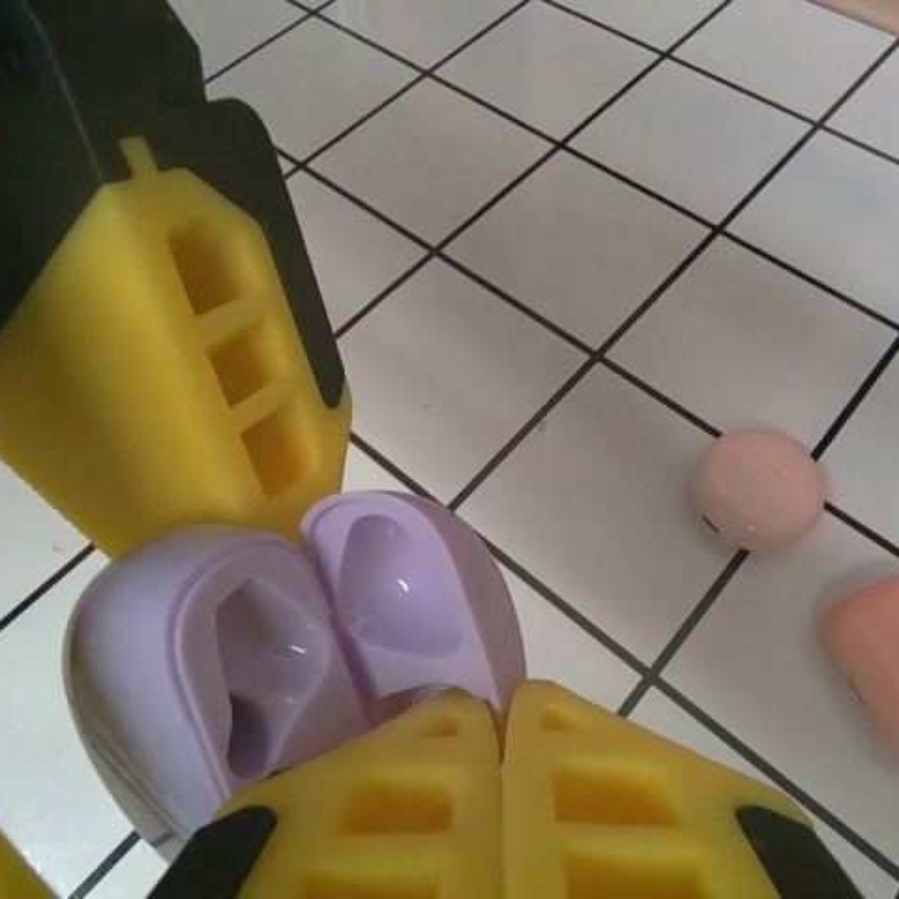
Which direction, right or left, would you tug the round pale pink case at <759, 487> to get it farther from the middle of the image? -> Right
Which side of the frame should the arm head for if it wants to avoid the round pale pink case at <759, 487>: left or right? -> Left
